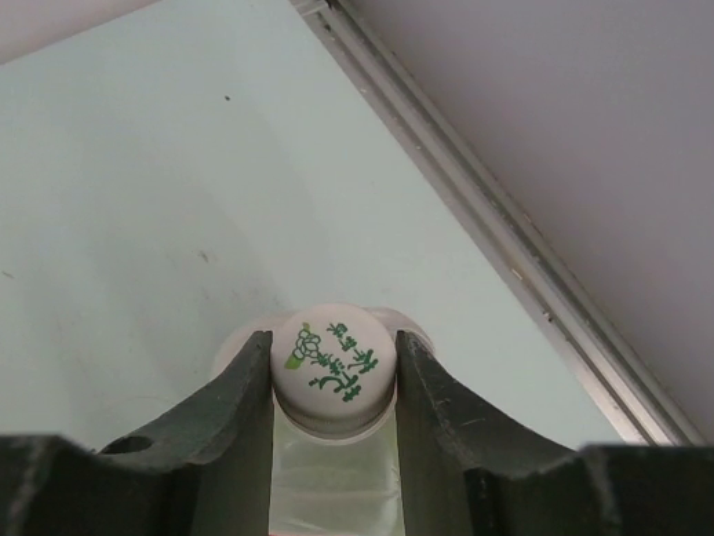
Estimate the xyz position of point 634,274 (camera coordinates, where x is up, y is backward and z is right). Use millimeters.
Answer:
(-5, -375, 192)

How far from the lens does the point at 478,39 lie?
1.300 feet

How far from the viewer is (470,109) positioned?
1.457ft

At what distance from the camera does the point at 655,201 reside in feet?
1.092

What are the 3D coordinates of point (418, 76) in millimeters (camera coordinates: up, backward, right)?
(168, -479, 54)

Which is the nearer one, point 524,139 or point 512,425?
point 512,425

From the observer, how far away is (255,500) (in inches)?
3.84

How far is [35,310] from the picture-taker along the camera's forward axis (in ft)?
1.182

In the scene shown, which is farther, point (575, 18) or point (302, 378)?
point (575, 18)

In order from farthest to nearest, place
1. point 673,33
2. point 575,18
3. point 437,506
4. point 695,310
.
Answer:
1. point 695,310
2. point 575,18
3. point 673,33
4. point 437,506

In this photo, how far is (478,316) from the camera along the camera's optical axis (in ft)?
1.244

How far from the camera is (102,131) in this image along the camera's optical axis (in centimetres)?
42.1

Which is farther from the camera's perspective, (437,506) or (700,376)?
(700,376)

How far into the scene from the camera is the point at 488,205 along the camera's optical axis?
42.8 cm

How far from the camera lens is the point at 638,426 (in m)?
0.367

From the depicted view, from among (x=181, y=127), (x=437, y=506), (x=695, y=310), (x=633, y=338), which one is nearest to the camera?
(x=437, y=506)

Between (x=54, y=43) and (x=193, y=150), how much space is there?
0.561ft

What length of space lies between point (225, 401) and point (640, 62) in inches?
11.89

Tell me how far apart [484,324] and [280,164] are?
0.638 feet

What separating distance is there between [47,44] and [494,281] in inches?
16.58

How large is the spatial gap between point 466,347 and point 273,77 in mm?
270

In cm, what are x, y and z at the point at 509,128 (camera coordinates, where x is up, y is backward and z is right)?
(10.6, -41.7, 11.6)

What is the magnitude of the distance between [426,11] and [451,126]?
0.092m
